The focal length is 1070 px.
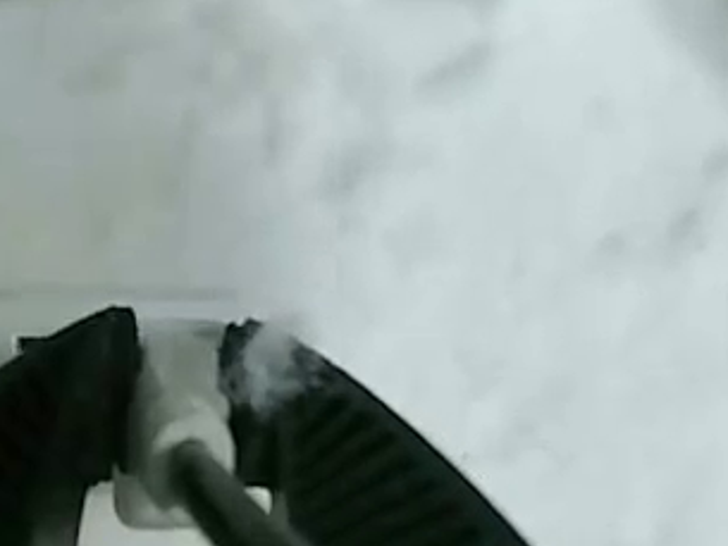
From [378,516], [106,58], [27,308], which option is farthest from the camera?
[106,58]

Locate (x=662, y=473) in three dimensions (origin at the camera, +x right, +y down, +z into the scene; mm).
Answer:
(44, 30, 171)

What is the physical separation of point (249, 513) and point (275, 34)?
10.4cm

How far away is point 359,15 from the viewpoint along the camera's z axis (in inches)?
7.26

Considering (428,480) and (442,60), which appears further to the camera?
(442,60)

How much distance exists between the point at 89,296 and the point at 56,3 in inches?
2.13

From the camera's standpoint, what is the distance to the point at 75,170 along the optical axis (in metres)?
0.176

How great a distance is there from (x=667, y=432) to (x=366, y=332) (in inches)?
1.87

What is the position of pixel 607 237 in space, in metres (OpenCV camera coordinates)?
(0.039, -0.006, 0.178)

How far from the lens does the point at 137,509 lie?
123 mm

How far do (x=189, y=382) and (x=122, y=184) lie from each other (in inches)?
2.44

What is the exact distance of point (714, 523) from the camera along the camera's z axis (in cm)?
17.0

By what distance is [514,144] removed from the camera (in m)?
0.181

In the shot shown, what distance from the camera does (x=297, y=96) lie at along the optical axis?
181mm

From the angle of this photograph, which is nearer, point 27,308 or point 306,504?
point 306,504

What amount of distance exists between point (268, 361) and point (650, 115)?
8.9 cm

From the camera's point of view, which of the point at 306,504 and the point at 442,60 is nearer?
the point at 306,504

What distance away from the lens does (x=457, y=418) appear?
0.559 ft

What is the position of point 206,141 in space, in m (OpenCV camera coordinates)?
(-0.026, -0.022, 0.178)

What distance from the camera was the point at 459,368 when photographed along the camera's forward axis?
0.565ft

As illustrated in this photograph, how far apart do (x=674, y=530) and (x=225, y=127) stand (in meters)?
0.093

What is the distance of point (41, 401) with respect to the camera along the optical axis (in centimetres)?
11.6

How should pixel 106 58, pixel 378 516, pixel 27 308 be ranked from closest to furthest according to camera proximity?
pixel 378 516 → pixel 27 308 → pixel 106 58
